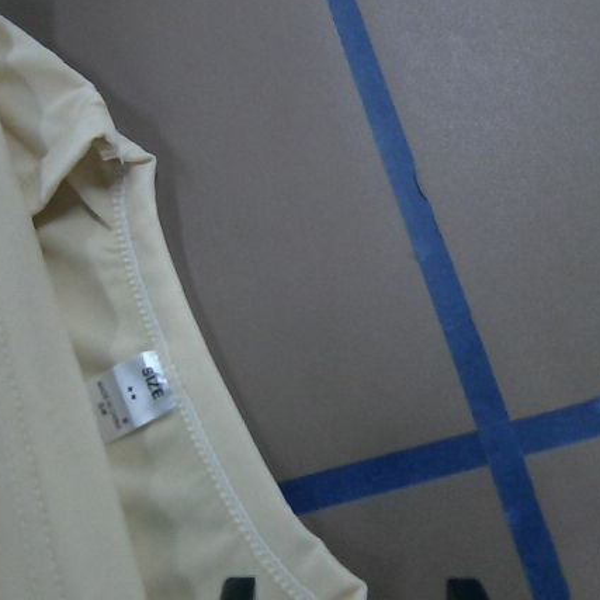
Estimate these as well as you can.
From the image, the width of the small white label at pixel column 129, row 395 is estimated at 0.025 metres.
